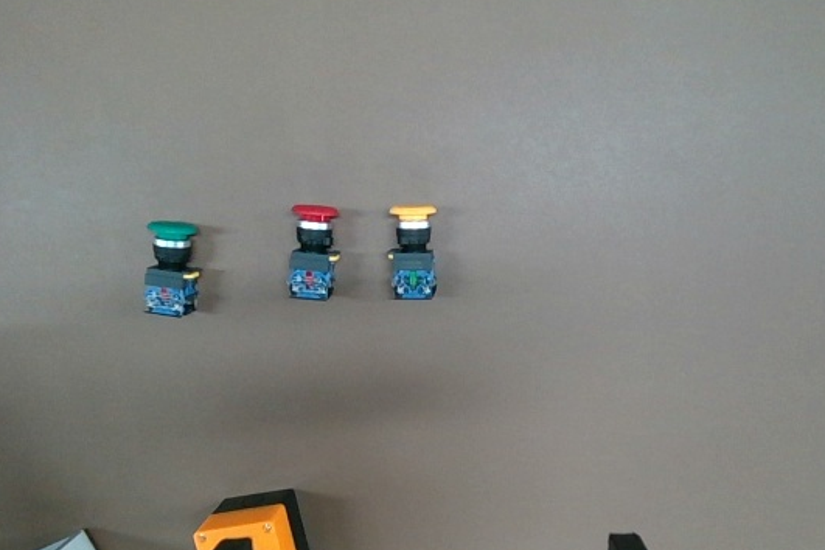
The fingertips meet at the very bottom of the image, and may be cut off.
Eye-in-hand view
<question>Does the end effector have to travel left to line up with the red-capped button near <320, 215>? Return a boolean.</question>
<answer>true</answer>
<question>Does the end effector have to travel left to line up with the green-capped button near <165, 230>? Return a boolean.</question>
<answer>true</answer>
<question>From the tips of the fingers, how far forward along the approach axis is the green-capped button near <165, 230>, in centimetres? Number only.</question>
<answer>34.7</answer>
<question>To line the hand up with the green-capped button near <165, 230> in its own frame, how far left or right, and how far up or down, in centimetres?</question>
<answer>left: 23.9, then up: 10.1</answer>
